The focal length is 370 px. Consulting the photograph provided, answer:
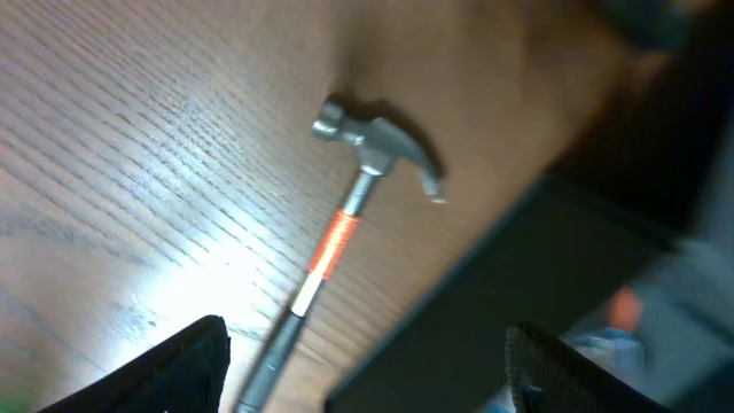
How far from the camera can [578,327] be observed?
12.3cm

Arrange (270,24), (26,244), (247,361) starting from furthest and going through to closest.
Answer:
(247,361)
(26,244)
(270,24)

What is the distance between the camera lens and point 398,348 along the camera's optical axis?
0.644 ft

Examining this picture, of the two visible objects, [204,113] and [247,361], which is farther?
[247,361]

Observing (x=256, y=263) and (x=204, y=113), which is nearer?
(x=204, y=113)

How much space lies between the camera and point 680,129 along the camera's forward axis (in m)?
0.18

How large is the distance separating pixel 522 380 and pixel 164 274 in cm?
16.6

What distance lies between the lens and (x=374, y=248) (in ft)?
0.61

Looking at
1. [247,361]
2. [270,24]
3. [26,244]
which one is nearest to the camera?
[270,24]

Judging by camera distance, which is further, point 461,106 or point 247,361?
point 247,361

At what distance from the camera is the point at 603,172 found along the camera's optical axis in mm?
185

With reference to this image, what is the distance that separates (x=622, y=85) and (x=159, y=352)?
20.3 centimetres

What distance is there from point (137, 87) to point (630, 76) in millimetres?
215

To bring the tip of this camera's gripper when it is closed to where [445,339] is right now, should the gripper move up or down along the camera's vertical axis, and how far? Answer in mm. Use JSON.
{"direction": "down", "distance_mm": 27}

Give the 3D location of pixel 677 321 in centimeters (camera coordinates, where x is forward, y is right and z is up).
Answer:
(22.4, 18.6, -6.9)

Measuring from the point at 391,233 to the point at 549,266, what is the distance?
0.07m

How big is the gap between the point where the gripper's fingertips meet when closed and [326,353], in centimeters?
12.6

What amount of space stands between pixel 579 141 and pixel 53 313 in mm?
272

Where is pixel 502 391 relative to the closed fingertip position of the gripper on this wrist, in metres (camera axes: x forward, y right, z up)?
(0.034, 0.047, -0.031)

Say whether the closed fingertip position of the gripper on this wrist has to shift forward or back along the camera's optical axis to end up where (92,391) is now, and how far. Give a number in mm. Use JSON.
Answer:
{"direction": "back", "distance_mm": 37}

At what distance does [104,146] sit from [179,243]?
5.2cm

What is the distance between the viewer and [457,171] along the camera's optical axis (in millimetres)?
177

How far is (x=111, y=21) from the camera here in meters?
0.14

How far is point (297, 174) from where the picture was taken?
170 mm

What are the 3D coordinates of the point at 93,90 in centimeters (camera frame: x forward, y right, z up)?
(14.9, -11.2, 4.7)

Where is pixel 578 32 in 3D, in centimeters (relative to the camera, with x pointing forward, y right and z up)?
(15.9, 9.0, 7.5)

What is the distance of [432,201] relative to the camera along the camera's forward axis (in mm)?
181
